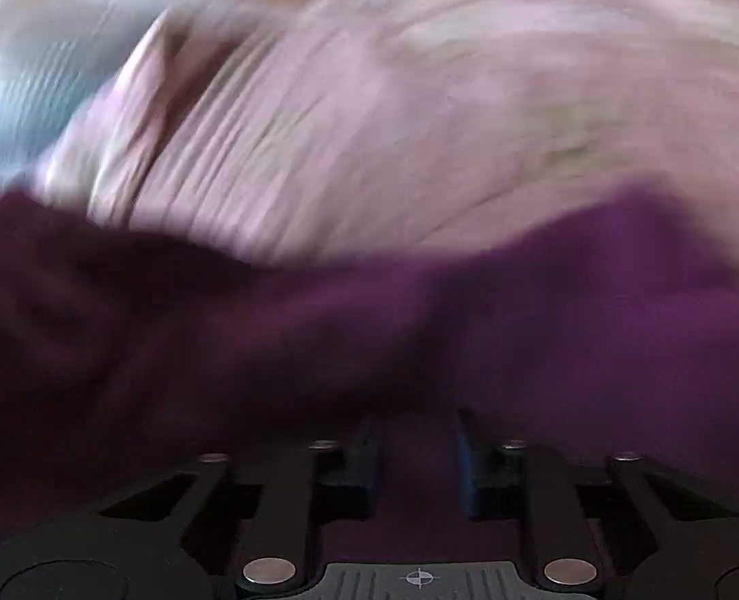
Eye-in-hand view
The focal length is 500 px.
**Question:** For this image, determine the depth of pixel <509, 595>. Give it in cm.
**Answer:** 5.2 cm.

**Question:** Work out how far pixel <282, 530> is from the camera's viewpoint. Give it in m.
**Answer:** 0.067 m.

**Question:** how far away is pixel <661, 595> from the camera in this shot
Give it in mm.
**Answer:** 46 mm.

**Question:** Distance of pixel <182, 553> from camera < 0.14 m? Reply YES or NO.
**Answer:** YES.

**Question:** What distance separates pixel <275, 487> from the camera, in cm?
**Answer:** 8.0 cm.

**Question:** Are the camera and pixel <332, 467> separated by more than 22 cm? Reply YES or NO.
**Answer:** NO.

